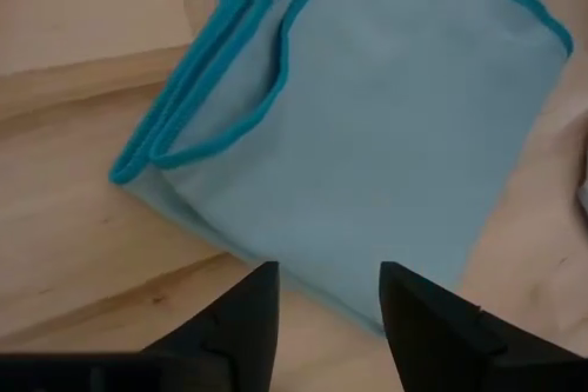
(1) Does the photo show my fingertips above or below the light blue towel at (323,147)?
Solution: below
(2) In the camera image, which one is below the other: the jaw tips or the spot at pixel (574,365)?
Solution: the spot at pixel (574,365)
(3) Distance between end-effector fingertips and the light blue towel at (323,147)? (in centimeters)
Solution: 9.8 centimetres
